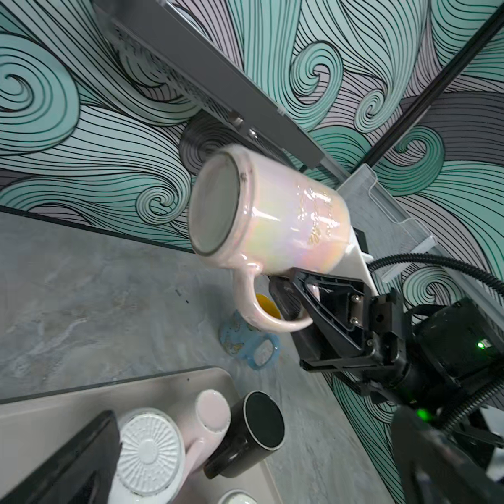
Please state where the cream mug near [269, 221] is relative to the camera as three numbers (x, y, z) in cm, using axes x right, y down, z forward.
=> [1.1, -2.5, 20.0]
